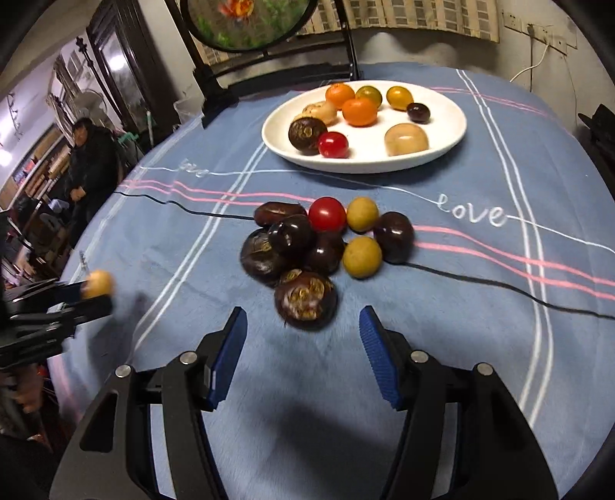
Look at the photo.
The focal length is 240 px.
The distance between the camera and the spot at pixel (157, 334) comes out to 17.5 centimetres.
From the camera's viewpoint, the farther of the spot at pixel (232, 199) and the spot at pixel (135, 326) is the spot at pixel (232, 199).
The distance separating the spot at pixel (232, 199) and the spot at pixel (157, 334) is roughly 16.5 centimetres.
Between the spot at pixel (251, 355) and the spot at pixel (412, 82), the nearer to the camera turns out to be the spot at pixel (251, 355).
